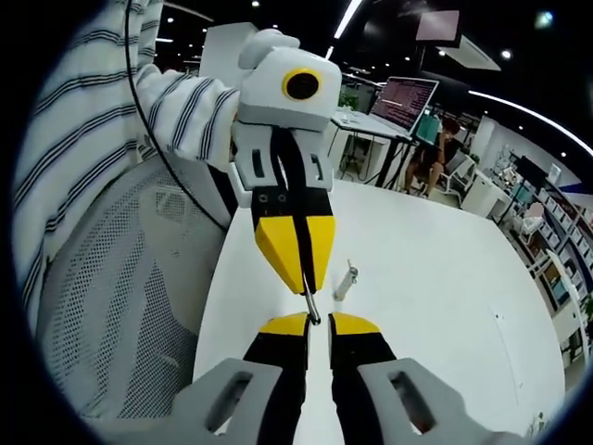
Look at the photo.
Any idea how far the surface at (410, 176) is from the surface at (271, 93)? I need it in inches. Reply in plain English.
A straight line from the surface at (410, 176) to the surface at (271, 93) would be 88.5 inches long.

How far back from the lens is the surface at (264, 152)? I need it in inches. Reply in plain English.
In this image, the depth of the surface at (264, 152) is roughly 5.0 inches.

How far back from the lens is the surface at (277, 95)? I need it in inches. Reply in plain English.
The estimated depth of the surface at (277, 95) from the camera is 4.4 inches.

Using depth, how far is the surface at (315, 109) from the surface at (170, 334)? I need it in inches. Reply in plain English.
Measured in 3D, the distance from the surface at (315, 109) to the surface at (170, 334) is 11.3 inches.

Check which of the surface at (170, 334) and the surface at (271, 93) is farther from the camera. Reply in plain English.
Of the surface at (170, 334) and the surface at (271, 93), the camera is farther from the surface at (170, 334).

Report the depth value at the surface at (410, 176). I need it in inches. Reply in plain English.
As far as I can tell, the surface at (410, 176) is 77.5 inches from the camera.

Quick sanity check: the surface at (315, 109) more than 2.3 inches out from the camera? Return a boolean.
true

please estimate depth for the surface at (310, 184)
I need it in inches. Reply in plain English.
In this image, the depth of the surface at (310, 184) is roughly 5.3 inches.

